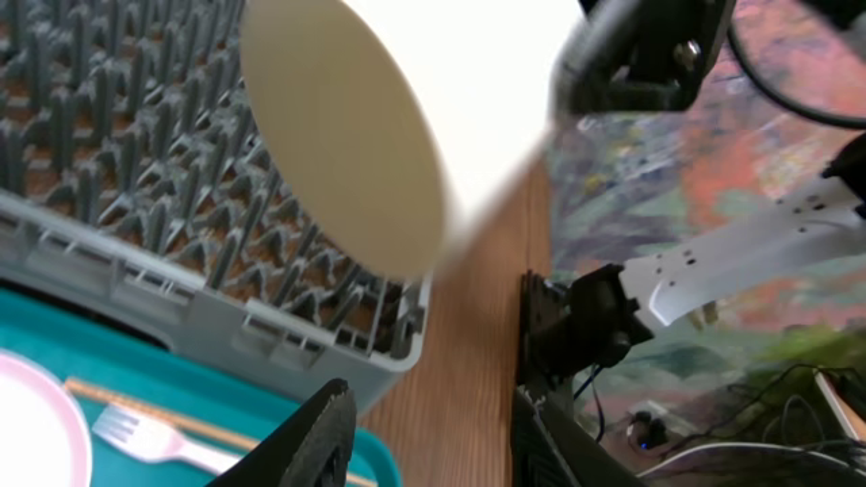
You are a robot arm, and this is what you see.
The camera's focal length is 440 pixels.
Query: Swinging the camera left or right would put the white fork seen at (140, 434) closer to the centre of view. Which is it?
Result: left
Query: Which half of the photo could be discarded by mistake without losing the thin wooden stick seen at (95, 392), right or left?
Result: right
